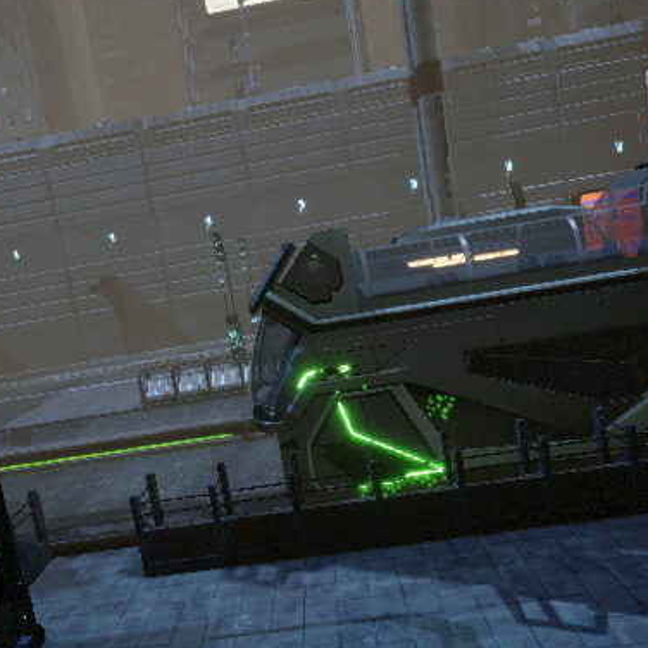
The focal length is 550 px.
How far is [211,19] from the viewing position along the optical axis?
138 feet

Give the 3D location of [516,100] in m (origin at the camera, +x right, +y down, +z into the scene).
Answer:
(10.71, -12.63, 32.21)

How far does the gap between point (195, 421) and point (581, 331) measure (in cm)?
1219

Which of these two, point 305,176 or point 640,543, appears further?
point 305,176

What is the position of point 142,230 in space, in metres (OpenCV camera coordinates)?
(-11.16, -5.70, 32.68)

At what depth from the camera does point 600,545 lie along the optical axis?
758 cm

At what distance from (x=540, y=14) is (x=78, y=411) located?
139ft

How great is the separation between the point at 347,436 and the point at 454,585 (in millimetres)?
3211

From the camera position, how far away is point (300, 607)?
7036 mm

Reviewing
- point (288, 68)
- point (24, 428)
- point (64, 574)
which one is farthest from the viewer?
point (288, 68)

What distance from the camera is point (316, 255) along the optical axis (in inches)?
369

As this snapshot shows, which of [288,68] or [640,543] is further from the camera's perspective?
[288,68]

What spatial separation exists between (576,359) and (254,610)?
6368mm

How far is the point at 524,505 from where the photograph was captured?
8.19 m

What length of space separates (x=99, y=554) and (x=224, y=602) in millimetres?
3033

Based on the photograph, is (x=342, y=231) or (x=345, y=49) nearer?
(x=342, y=231)

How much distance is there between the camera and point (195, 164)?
3206 centimetres

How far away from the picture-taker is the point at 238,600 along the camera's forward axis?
7332mm

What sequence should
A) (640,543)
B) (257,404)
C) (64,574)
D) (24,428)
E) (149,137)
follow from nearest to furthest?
(640,543) < (64,574) < (257,404) < (24,428) < (149,137)

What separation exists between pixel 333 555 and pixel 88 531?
18.4ft

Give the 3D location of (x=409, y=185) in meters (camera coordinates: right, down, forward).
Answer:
(4.85, -8.13, 32.85)

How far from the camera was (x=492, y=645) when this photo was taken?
604 cm

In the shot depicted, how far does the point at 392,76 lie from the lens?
32432mm
